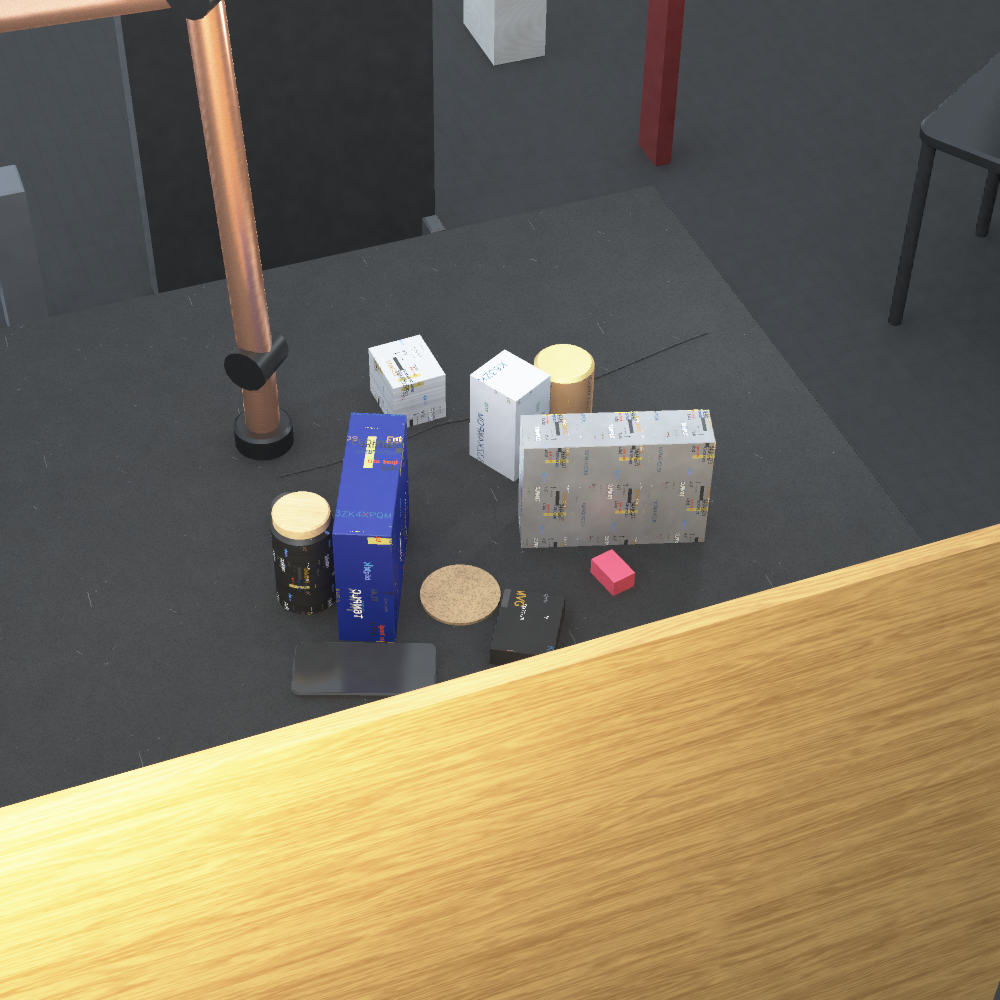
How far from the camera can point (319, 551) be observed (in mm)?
2144

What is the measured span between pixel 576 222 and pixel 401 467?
72.7 cm

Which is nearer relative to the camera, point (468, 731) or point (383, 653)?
point (468, 731)

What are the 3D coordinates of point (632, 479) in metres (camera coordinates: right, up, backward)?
(0.151, 0.023, -2.226)

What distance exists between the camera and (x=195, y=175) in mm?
3772

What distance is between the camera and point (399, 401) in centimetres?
240.8

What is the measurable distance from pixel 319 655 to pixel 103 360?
601 millimetres

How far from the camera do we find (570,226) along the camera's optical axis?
275.3 cm

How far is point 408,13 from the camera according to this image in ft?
12.161

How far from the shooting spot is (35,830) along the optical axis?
156.7 centimetres

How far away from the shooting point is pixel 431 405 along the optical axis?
2.435m

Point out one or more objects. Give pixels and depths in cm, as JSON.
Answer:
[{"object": "jar", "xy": [303, 552], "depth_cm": 213.6}, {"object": "block", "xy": [612, 572], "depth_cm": 223.7}]

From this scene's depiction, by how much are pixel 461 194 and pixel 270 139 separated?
598mm

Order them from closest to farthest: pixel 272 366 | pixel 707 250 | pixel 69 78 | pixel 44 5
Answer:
1. pixel 44 5
2. pixel 272 366
3. pixel 707 250
4. pixel 69 78

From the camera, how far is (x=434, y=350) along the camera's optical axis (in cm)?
255.3

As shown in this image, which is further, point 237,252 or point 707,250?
point 707,250

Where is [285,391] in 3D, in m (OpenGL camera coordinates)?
(-0.274, 0.139, -2.491)

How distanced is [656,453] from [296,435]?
0.489 metres
